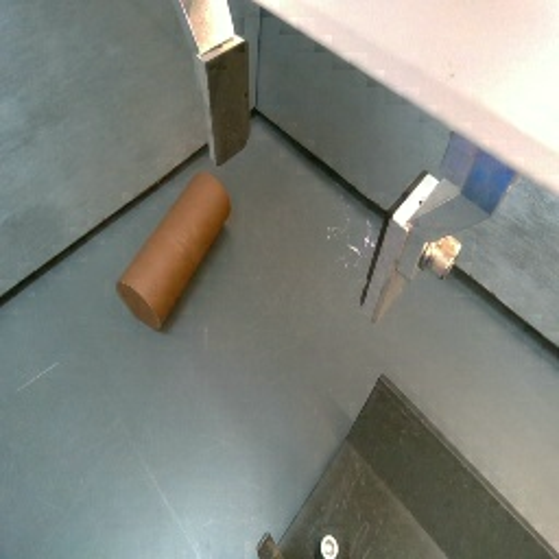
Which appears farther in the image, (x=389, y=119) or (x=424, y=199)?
(x=389, y=119)

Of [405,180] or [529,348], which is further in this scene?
[405,180]

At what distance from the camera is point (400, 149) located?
0.305 meters

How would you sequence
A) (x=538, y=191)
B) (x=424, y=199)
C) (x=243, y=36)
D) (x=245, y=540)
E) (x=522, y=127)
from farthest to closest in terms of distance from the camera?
(x=243, y=36), (x=538, y=191), (x=245, y=540), (x=424, y=199), (x=522, y=127)

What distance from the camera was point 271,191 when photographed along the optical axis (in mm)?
338

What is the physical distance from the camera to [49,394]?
243mm

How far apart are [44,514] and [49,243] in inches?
6.40

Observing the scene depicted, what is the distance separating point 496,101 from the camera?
6.0cm

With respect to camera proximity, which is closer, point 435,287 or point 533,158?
point 533,158

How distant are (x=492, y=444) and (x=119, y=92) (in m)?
0.367

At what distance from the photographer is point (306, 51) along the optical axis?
1.157ft

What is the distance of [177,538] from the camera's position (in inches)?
7.95

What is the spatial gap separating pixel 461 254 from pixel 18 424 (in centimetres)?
34.3

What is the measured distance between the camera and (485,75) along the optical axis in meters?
0.061

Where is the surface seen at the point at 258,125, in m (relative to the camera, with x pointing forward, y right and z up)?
(0.385, -0.016, 0.132)

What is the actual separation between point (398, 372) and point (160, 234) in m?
0.194

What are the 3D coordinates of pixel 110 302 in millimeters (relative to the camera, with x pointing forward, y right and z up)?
(279, -133, -13)

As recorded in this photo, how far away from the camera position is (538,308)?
0.832 ft

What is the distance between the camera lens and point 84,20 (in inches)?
11.56

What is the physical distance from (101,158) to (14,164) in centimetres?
6.5

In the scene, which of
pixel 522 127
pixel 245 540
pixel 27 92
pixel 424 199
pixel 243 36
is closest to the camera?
pixel 522 127

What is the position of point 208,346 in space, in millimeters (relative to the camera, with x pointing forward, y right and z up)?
(261, -49, -37)

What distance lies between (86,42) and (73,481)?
267mm
